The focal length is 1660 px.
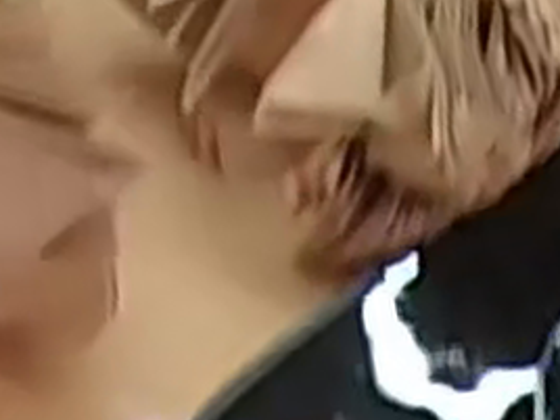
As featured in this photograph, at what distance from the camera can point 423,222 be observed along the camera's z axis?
18.81 inches

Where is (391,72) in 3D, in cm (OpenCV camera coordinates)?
(3.2, -3.9, 46.8)

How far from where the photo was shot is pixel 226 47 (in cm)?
49.3

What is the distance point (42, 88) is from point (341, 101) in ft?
0.281

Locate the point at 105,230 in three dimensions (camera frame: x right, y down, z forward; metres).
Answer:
(-0.047, 0.006, 0.454)

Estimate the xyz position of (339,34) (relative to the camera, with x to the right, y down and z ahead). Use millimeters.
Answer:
(17, -49, 467)

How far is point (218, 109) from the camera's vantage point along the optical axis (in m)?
0.512

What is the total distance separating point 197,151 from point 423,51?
0.305ft

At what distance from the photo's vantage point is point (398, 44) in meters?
0.470

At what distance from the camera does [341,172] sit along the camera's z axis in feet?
1.581

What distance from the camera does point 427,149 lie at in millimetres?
447

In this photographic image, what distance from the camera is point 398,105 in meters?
0.454

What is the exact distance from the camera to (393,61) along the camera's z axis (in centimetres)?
46.9

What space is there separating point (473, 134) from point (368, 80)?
0.039 meters

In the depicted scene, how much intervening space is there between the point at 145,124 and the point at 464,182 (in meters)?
0.122

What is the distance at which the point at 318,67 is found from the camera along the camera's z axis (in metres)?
0.465
